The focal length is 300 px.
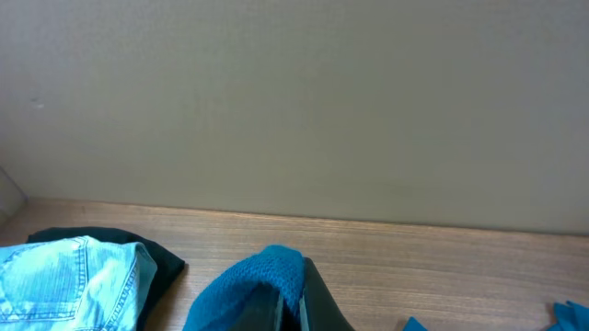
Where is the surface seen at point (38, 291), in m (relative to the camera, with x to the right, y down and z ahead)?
(-0.333, 0.163, 0.383)

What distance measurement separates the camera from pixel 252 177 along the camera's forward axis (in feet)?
1.76

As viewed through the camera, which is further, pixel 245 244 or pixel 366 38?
pixel 245 244

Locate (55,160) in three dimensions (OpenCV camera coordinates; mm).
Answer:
(-451, -11, 556)

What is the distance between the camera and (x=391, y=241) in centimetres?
56.1

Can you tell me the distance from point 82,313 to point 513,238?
2.360 ft

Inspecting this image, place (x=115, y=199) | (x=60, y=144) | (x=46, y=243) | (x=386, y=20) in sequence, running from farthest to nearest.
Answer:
(x=115, y=199) > (x=60, y=144) > (x=46, y=243) > (x=386, y=20)

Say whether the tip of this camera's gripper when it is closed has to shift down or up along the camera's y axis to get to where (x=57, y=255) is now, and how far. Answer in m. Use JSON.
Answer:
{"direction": "down", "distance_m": 0.088}

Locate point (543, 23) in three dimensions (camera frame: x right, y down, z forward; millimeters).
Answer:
(261, -150, 310)

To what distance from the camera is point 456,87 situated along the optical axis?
371 millimetres

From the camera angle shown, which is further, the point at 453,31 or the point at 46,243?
the point at 46,243

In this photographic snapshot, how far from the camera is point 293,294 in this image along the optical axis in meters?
0.07

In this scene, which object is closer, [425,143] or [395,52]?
[395,52]

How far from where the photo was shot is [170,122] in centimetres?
46.2

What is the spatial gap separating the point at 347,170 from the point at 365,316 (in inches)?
9.08

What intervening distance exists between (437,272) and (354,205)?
181mm

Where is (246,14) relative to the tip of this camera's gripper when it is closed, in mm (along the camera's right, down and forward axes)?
(-54, -206, 241)

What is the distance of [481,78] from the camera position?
360mm

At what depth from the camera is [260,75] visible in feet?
1.28

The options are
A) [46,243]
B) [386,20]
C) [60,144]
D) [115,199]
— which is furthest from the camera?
[115,199]

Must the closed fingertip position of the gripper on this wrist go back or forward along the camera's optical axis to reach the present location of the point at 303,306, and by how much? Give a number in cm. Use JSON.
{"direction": "back", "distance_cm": 3.1}

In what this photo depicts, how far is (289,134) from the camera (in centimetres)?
45.4

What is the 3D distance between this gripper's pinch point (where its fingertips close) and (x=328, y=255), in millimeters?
467

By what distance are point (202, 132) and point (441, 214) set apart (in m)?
0.46

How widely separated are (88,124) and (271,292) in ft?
1.77

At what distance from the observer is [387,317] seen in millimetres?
459

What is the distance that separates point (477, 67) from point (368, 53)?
0.425 ft
